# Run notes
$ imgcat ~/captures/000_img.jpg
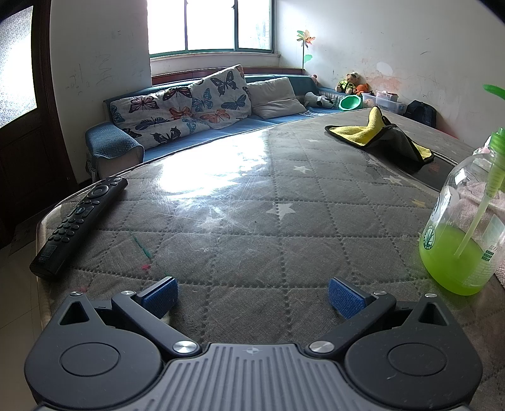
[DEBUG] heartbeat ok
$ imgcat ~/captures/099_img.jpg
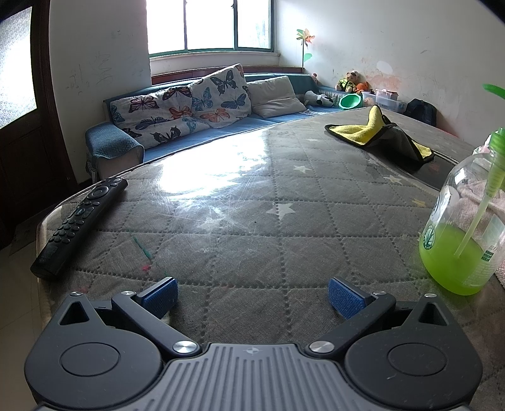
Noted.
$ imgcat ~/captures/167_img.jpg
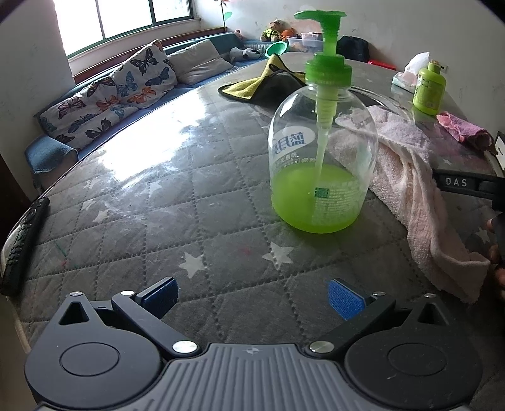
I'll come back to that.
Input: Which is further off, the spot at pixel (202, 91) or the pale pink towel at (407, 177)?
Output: spot at pixel (202, 91)
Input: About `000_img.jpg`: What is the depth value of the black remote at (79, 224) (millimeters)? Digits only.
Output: 185
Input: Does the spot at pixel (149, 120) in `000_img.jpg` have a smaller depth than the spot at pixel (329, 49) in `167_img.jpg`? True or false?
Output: false
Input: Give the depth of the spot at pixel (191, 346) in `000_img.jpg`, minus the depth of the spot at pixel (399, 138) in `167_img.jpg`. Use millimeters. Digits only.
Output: -118
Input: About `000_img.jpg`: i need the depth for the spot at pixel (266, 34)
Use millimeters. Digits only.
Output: 2544
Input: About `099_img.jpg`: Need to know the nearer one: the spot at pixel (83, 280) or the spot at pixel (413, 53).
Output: spot at pixel (83, 280)
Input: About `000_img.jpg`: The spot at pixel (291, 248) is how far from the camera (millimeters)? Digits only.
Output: 186
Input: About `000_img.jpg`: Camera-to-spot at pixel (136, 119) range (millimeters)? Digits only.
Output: 1269
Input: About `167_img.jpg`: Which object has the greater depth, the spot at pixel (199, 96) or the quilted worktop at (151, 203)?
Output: spot at pixel (199, 96)
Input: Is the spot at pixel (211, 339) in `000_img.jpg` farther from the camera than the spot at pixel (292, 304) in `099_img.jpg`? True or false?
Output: false
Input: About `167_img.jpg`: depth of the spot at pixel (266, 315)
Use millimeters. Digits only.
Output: 150
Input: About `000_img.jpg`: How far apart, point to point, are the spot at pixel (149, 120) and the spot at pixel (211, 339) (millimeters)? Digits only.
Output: 1523
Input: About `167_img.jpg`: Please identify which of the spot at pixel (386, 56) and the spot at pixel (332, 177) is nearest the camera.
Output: spot at pixel (332, 177)
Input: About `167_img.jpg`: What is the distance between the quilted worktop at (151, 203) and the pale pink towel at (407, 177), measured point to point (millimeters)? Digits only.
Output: 249
